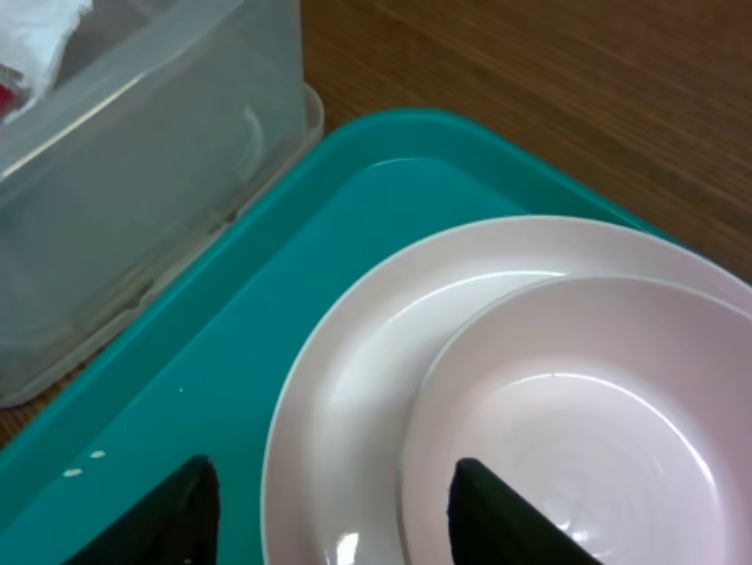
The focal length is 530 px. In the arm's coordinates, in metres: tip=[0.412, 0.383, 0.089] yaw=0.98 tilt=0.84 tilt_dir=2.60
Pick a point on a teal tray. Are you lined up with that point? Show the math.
Teal tray: at (410, 173)
Where the gripper would land if it went straight down: (344, 502)
Gap right in the picture ≈ 0.029 m
Gap up in the picture ≈ 0.133 m
Picture right, in the arm's axes = (cos(yaw), sin(yaw)) = (cos(0.98), sin(0.98)) = (0.557, 0.830)
Picture up, in the arm's axes = (-sin(yaw), cos(yaw)) = (-0.830, 0.557)
Move = gap right × picture right + gap up × picture up = 0.029 × (0.557, 0.830) + 0.133 × (-0.830, 0.557) = (-0.094, 0.098) m
Goal = tip + move = (0.412, 0.383) + (-0.094, 0.098) = (0.318, 0.481) m
Distance to move = √((-0.094)² + 0.098²) = 0.136 m
Lined up (within 0.02 m)? 0.136 ≥ 0.02, so no
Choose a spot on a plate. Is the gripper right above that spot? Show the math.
Plate: at (371, 350)
Where the gripper would land if it went straight down: (344, 502)
Gap right in the picture ≈ 0.010 m
Gap up in the picture ≈ 0.050 m
Picture right, in the arm's axes = (cos(yaw), sin(yaw)) = (cos(0.98), sin(0.98)) = (0.557, 0.830)
Picture up, in the arm's axes = (-sin(yaw), cos(yaw)) = (-0.830, 0.557)
Move = gap right × picture right + gap up × picture up = 0.010 × (0.557, 0.830) + 0.050 × (-0.830, 0.557) = (-0.036, 0.036) m
Goal = tip + move = (0.412, 0.383) + (-0.036, 0.036) = (0.376, 0.419) m
Distance to move = √((-0.036)² + 0.036²) = 0.051 m
Lined up (within 0.02 m)? 0.051 ≥ 0.02, so no
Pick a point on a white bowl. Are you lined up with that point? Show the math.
White bowl: at (664, 425)
Where the gripper would land if it went straight down: (344, 502)
Gap right in the picture ≈ 0.106 m
Gap up in the picture ≈ 0.023 m
Picture right, in the arm's axes = (cos(yaw), sin(yaw)) = (cos(0.98), sin(0.98)) = (0.557, 0.830)
Picture up, in the arm's axes = (-sin(yaw), cos(yaw)) = (-0.830, 0.557)
Move = gap right × picture right + gap up × picture up = 0.106 × (0.557, 0.830) + 0.023 × (-0.830, 0.557) = (0.040, 0.101) m
Goal = tip + move = (0.412, 0.383) + (0.040, 0.101) = (0.452, 0.484) m
Distance to move = √(0.040² + 0.101²) = 0.109 m
Lined up (within 0.02 m)? 0.109 ≥ 0.02, so no
